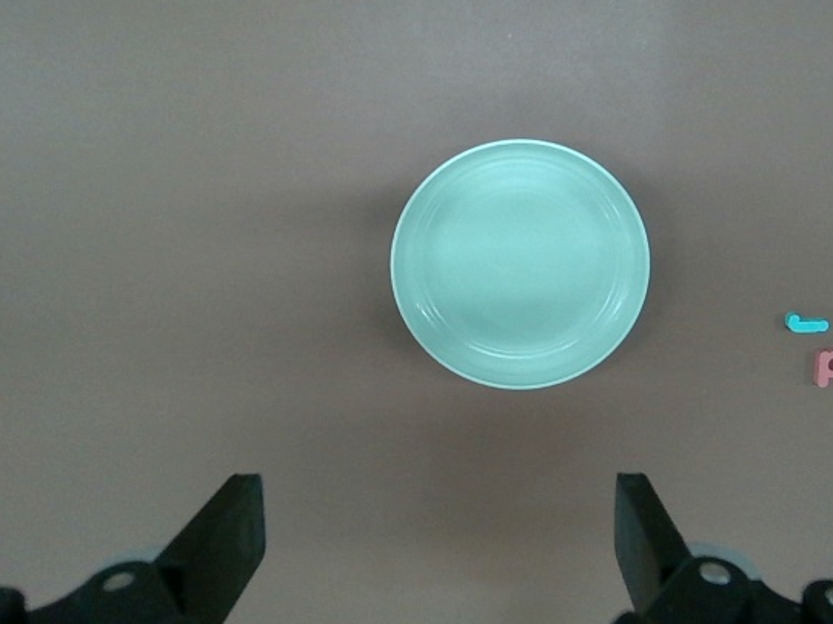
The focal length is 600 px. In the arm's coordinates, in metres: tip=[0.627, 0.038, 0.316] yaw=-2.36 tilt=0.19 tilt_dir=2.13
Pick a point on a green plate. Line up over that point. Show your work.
Green plate: at (521, 245)
Going straight down, the gripper lands at: (482, 229)
Error right in the image: about 0.030 m
Error up in the image: about -0.013 m
Image right, in the arm's axes = (cos(yaw), sin(yaw)) = (cos(-2.36), sin(-2.36)) = (-0.710, -0.704)
Image up, in the arm's axes = (-sin(yaw), cos(yaw)) = (0.704, -0.710)
Move = error right * image right + error up * image up = 0.030 * (-0.710, -0.704) + (-0.013) * (0.704, -0.710) = (-0.030, -0.012) m
New position = tip + move = (0.627, 0.038) + (-0.030, -0.012) = (0.597, 0.026) m
Length of the move = sqrt((-0.030)^2 + (-0.012)^2) = 0.032 m
Already lined up (within 0.02 m)? 0.032 >= 0.02, so no
